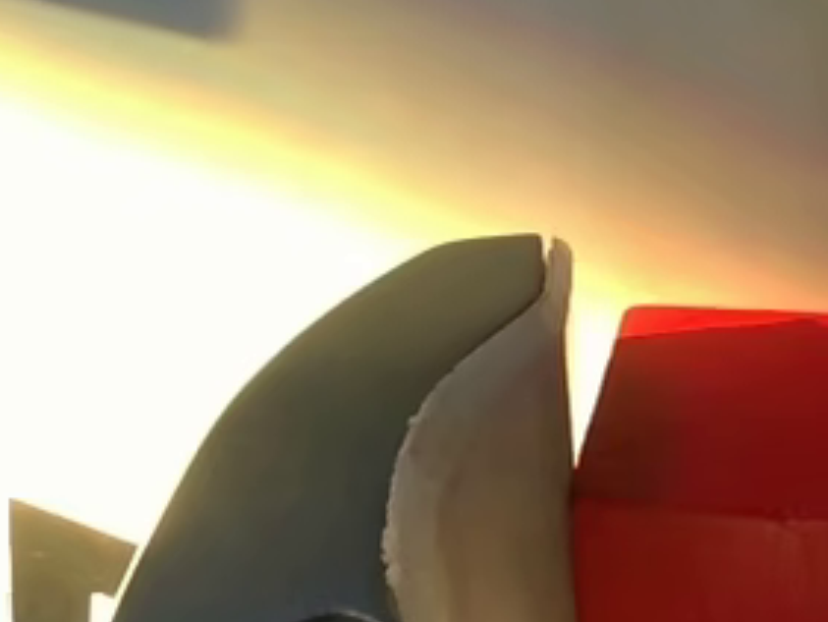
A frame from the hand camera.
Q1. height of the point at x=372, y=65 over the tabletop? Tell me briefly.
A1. Its height is 0.0 inches.

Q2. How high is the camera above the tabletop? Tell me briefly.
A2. The camera is at 5.1 inches.

